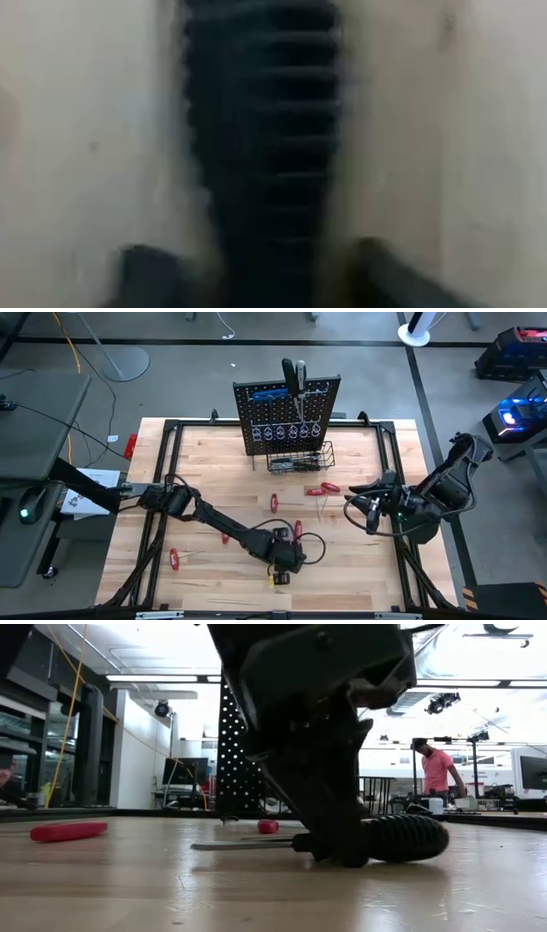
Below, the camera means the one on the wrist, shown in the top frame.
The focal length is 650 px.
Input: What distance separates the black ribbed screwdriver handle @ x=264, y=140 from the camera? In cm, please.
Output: Around 8.5 cm.
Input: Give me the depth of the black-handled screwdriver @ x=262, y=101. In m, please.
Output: Around 0.085 m.
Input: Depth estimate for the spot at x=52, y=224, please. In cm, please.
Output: Around 9.5 cm.
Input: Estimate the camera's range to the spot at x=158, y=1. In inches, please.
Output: Around 3.8 in.
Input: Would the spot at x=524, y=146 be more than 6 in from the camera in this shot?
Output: No.
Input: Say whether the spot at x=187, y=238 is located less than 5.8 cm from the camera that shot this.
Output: No.
